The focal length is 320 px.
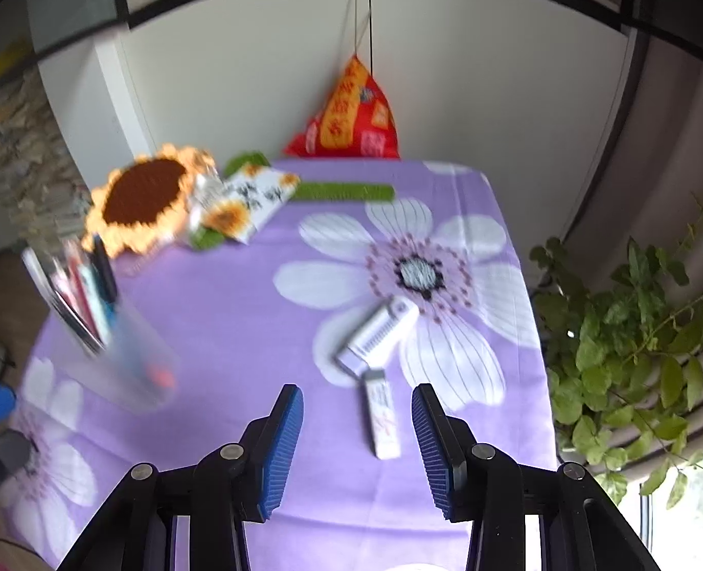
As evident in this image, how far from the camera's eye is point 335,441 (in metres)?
0.201

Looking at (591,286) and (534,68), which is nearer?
(534,68)

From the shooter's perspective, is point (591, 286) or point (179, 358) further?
point (591, 286)

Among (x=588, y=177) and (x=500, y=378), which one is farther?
(x=588, y=177)

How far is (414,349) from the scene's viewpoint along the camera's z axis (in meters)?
0.245

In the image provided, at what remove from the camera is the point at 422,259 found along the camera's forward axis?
304mm

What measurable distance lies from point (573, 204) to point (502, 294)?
61.2 centimetres

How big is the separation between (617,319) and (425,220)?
305mm

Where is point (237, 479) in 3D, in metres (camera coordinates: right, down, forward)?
(-0.030, 0.049, 0.067)

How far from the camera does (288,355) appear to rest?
247 millimetres

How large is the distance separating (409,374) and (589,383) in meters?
0.292

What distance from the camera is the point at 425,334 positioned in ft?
0.830

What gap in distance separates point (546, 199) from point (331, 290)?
2.168 ft

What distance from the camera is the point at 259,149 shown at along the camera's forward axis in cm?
63.6

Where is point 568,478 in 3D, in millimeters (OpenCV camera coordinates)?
(58, 50, 57)

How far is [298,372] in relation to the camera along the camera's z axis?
0.777 feet

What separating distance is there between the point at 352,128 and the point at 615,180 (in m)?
0.631

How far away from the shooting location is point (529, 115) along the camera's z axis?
19.87 inches

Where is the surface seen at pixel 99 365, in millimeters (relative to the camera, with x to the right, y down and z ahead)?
(-161, 47, 149)

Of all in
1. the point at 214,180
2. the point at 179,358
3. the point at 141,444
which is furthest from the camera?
the point at 214,180

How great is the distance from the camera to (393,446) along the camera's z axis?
0.627 feet

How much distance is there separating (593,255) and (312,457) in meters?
0.824

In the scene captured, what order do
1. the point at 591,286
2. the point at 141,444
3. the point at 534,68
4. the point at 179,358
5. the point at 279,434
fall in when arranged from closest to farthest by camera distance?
the point at 279,434, the point at 141,444, the point at 179,358, the point at 534,68, the point at 591,286
